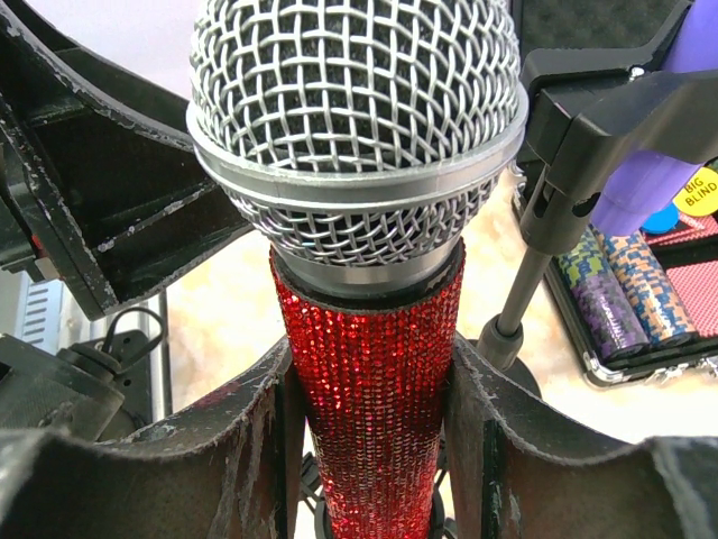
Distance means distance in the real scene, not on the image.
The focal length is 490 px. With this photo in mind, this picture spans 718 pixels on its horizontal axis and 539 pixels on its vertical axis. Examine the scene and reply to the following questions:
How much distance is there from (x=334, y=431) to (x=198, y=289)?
426mm

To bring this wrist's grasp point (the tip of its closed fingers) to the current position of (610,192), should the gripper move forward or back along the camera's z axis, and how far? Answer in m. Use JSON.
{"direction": "forward", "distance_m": 0.035}

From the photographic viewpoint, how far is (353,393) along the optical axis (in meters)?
0.09

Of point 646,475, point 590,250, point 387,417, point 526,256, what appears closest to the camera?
point 646,475

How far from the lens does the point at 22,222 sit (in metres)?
0.16

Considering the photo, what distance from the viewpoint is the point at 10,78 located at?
126 millimetres

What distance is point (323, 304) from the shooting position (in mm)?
83

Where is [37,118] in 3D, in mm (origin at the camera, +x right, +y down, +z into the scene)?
(-85, -40, 133)

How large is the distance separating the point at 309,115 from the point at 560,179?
100 mm

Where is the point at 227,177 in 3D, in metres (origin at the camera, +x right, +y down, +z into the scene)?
(-0.018, -0.013, 0.068)

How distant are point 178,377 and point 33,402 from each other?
0.500 feet

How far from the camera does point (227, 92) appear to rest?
0.06 metres

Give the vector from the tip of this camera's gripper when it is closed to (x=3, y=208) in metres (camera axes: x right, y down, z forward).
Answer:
(-0.116, -0.040, 0.008)

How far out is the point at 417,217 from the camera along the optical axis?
68mm

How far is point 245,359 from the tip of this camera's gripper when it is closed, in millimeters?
307

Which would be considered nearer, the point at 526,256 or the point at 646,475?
the point at 646,475

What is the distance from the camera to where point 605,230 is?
201 mm

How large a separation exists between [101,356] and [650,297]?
1.348 feet

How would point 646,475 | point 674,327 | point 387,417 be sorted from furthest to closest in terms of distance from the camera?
point 674,327
point 387,417
point 646,475

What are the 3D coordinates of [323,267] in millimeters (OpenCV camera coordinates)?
(-5, 0, 78)

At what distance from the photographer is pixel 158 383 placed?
41.9cm

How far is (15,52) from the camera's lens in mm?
124

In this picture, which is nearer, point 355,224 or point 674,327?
point 355,224

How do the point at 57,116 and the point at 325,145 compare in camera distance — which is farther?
the point at 57,116

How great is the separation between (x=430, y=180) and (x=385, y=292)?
0.03 meters

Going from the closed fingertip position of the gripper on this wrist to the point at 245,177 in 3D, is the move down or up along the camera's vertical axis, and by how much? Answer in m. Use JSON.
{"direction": "up", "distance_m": 0.034}

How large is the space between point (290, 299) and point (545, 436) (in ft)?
0.16
